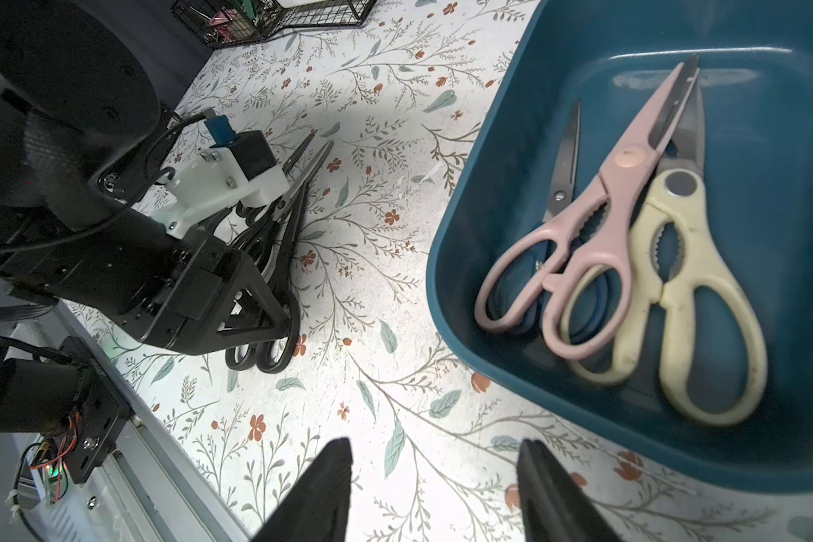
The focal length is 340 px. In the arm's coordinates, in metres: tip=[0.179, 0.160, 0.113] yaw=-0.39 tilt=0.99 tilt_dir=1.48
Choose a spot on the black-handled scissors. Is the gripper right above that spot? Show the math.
Black-handled scissors: pixel (283, 219)
Where the gripper would land: (520, 452)
Gap right in the picture ≈ -0.212 m
Gap up in the picture ≈ 0.187 m
Picture right, in the arm's axes = (cos(yaw), sin(yaw)) = (cos(-0.39), sin(-0.39)) = (0.925, -0.380)
Picture up, in the arm's axes = (-sin(yaw), cos(yaw)) = (0.380, 0.925)
Move = gap right × picture right + gap up × picture up = -0.212 × (0.925, -0.380) + 0.187 × (0.380, 0.925) = (-0.125, 0.254) m
Goal = tip + move = (0.179, 0.160) + (-0.125, 0.254) = (0.054, 0.414) m
Distance to move = √((-0.125)² + 0.254²) = 0.283 m
Lined up (within 0.02 m)? 0.283 ≥ 0.02, so no
